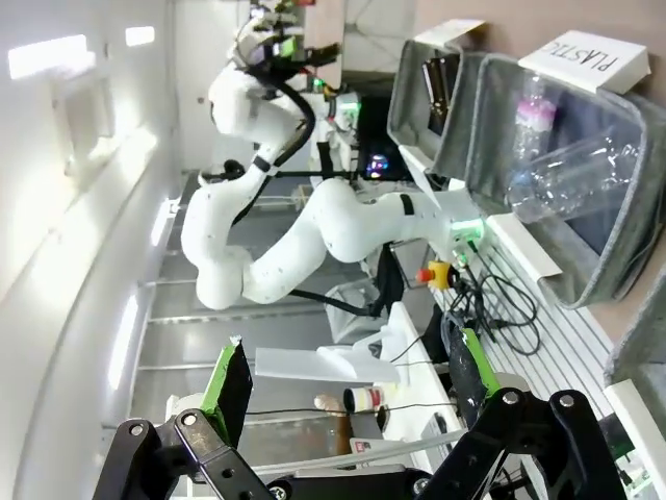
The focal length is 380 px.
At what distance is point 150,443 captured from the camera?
0.295 feet

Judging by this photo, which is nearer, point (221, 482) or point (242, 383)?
point (221, 482)

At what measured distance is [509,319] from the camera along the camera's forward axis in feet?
2.305

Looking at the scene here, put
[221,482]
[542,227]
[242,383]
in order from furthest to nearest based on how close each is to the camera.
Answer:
[542,227] → [242,383] → [221,482]

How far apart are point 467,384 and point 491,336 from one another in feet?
2.415

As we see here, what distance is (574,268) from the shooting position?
0.355 meters

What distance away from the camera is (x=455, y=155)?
1.609 feet

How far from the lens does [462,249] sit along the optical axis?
2.811 ft

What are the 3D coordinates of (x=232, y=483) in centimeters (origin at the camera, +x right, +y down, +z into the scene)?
(-2.1, 5.1, 7.5)

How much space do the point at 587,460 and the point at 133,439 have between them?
0.117 m

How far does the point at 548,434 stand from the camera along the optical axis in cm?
8.8

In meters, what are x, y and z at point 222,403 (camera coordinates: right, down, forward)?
(-0.033, 0.046, 0.114)

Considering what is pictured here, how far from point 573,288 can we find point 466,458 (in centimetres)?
34.7

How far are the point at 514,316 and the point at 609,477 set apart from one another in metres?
0.697

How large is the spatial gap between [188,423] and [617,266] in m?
0.350

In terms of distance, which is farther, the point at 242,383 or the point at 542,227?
the point at 542,227

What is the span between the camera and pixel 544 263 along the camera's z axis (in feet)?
1.188

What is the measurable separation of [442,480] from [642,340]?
1.005ft

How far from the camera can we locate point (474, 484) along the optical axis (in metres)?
0.067

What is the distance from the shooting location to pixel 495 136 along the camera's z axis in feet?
1.443

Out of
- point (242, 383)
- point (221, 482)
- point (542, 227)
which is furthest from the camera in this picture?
point (542, 227)

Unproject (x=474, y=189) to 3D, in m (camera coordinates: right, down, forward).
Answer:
(0.197, -0.096, 0.475)
